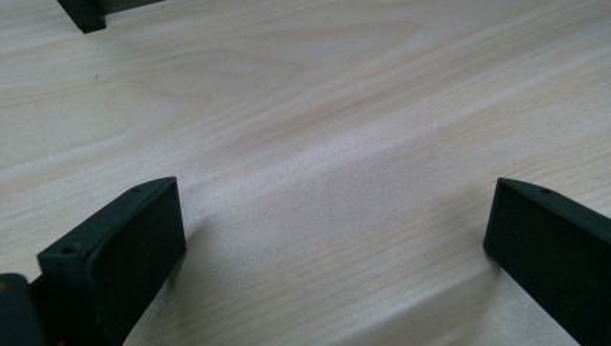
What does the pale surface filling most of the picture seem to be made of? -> Light wood or wood-effect board
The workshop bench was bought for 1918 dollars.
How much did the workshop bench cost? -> The workshop bench cost 1918 dollars.
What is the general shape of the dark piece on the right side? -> Angular and wedge-like
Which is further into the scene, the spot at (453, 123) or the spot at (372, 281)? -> the spot at (453, 123)
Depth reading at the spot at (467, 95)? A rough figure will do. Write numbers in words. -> sixteen centimetres
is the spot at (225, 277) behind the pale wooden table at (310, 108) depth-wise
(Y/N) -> N
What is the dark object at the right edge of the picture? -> It looks like one of the robot gripper's fingers.
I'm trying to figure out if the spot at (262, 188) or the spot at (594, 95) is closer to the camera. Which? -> the spot at (262, 188)
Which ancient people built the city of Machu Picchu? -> Machu Picchu was built by the Inca.
